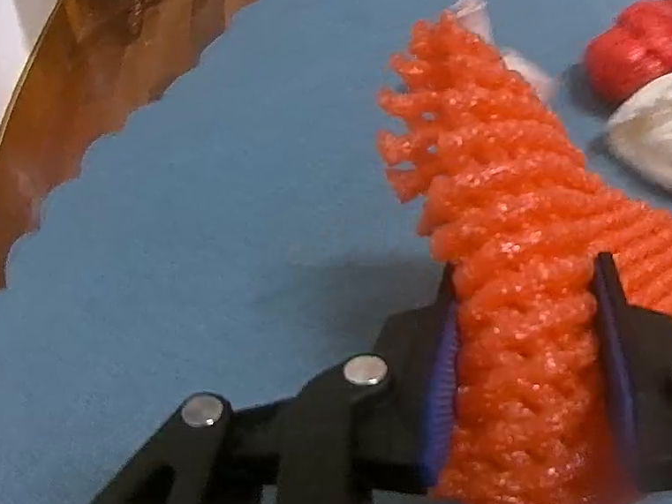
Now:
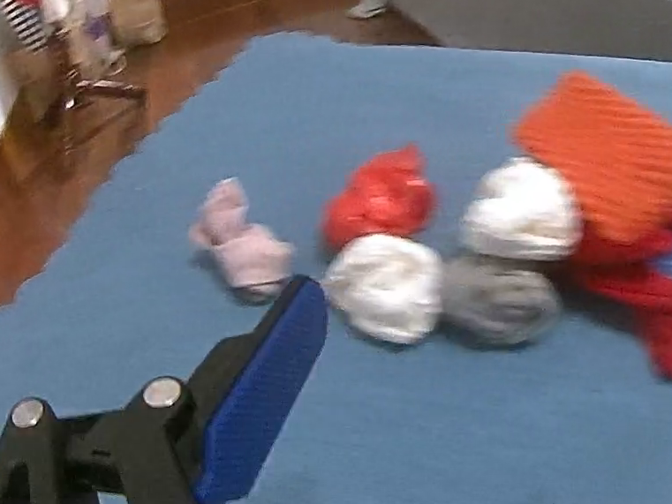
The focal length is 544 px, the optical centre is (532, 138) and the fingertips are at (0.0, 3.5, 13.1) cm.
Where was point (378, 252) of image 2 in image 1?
out of view
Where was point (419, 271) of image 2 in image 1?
out of view
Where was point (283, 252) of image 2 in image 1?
[547, 85]
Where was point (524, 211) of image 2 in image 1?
out of view
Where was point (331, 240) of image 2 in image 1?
[603, 78]
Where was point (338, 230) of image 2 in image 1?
[613, 68]
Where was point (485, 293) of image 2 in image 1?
out of view
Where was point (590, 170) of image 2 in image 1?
out of view
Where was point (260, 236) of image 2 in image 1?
[519, 62]
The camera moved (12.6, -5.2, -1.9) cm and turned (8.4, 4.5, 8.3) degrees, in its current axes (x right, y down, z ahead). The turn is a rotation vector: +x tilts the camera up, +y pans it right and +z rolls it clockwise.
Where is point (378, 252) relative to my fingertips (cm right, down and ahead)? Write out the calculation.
In image 1: out of view, so can't triangulate
Estimated depth ~ 24.9 cm
Right of the camera ~ -7.4 cm
Down from the camera ~ 5.4 cm
Offset = (right, down, depth) - fingertips = (-7.4, 5.4, 24.9) - (0.0, 3.5, 13.1) = (-7.4, 1.9, 11.8) cm
Would closing now pinch that exact spot? no
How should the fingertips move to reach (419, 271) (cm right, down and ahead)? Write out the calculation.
In image 1: out of view, so can't triangulate
Estimated depth ~ 24.8 cm
Right of the camera ~ -5.3 cm
Down from the camera ~ 6.3 cm
Offset = (right, down, depth) - fingertips = (-5.3, 6.3, 24.8) - (0.0, 3.5, 13.1) = (-5.3, 2.8, 11.7) cm
Would closing now pinch that exact spot? no
